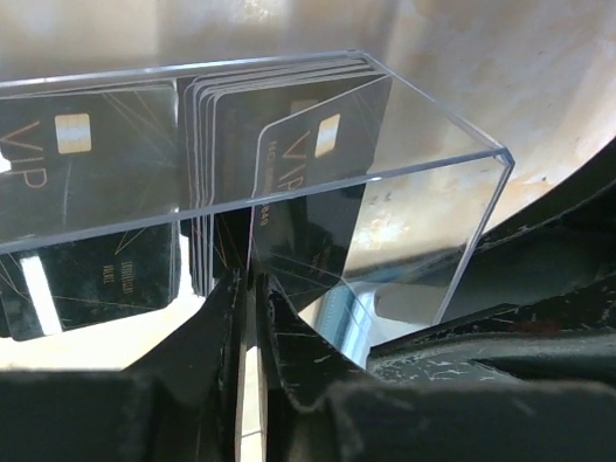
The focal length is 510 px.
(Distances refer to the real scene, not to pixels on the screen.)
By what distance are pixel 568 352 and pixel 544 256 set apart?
3.6cm

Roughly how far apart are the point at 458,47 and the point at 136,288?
0.134 meters

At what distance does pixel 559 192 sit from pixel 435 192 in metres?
0.069

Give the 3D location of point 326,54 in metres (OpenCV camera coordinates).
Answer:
(0.005, -0.053, 0.153)

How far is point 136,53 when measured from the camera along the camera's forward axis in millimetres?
127

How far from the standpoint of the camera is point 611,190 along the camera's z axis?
0.139 metres

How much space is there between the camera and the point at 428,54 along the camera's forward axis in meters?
0.170

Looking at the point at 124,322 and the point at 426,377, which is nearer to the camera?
the point at 426,377

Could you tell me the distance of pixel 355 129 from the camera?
0.170 m

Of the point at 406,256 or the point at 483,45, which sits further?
the point at 406,256

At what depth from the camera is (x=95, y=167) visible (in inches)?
5.31

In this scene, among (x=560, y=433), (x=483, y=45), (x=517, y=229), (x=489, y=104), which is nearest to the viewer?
(x=560, y=433)

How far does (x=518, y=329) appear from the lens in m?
0.132

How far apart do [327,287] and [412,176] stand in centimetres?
5.5

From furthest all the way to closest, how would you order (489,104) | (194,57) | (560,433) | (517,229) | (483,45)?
(489,104) > (483,45) > (517,229) > (194,57) > (560,433)

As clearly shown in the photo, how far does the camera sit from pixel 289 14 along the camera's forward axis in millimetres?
140

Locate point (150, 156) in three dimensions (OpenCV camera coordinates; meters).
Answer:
(-0.045, -0.021, 0.140)

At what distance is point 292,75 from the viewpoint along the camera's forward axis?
150 mm

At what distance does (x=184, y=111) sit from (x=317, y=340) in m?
0.078

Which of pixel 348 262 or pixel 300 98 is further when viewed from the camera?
pixel 348 262

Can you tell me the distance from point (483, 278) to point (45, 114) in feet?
0.458

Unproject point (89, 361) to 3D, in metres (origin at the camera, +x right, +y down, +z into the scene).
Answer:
(-0.088, 0.053, 0.194)

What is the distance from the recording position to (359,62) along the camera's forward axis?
0.160 meters
